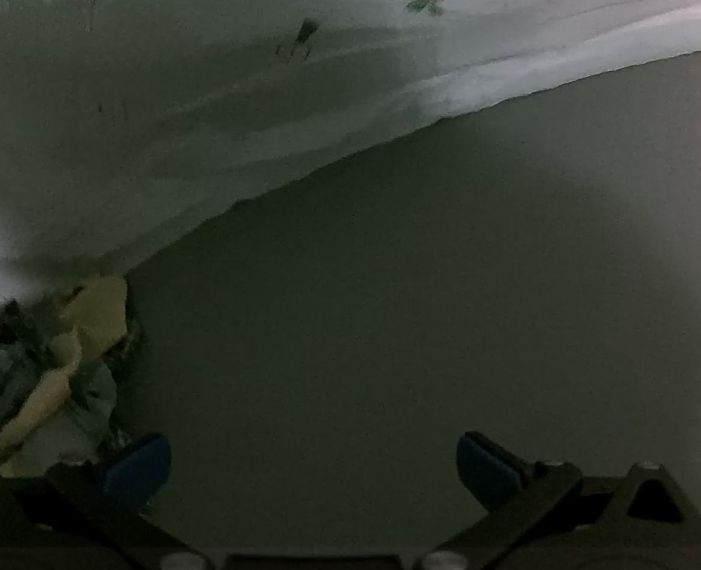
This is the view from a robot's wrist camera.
Q1. How far away does point (x=351, y=411) sit from the point where this was shot?
1: 11.5 inches
2: 17.1 inches
3: 37.5 inches
4: 25.3 inches
A1. 1

Q2. Roughly how far is point (x=351, y=411) from point (x=98, y=93) in the actual scene?
1: 21.8 inches
2: 14.5 inches
3: 32.9 inches
A2. 2

Q3. Determine whether point (x=147, y=44) or point (x=91, y=127) is closer to the camera.
1: point (x=91, y=127)
2: point (x=147, y=44)
A3. 2

Q4. Between point (x=99, y=349) and point (x=684, y=426), which is nearer the lens?
1: point (x=99, y=349)
2: point (x=684, y=426)
A4. 2

Q5. Estimate how far from the lens point (x=98, y=93) is.
1: 13.7 inches
2: 30.0 inches
A5. 1

Q6. Tell me how far into the scene point (x=180, y=387) sits, measured from the camera.
1: 14.9 inches
2: 8.4 inches
A6. 1

